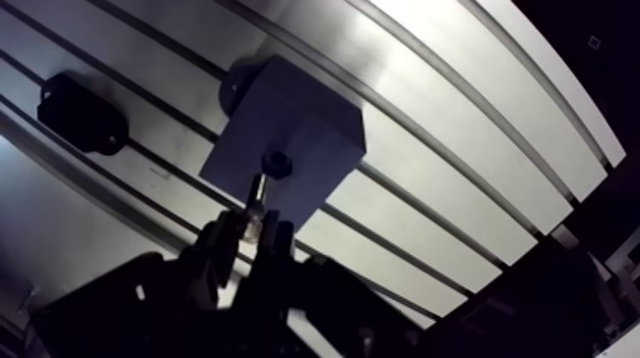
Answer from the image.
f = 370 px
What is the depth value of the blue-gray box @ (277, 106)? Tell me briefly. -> About 0.195 m from the camera.
